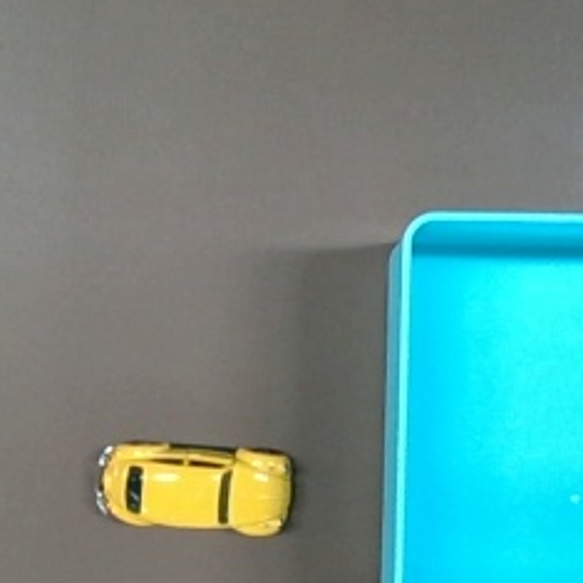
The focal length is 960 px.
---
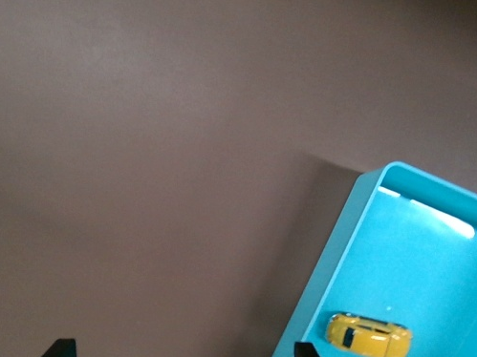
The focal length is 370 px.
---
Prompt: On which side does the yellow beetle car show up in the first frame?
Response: left

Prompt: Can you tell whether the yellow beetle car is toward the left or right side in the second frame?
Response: right

